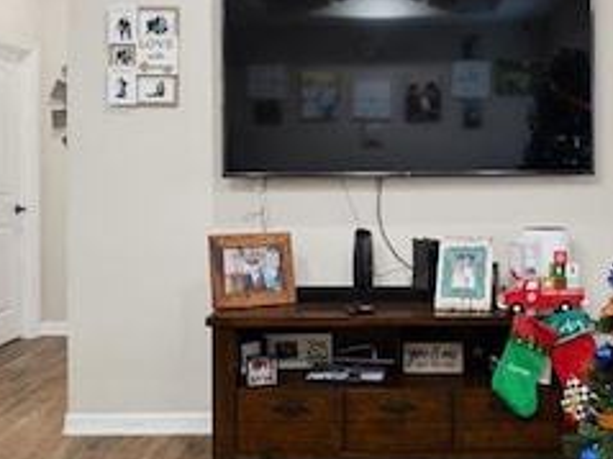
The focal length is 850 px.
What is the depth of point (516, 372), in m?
3.189
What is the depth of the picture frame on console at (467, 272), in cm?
338.3
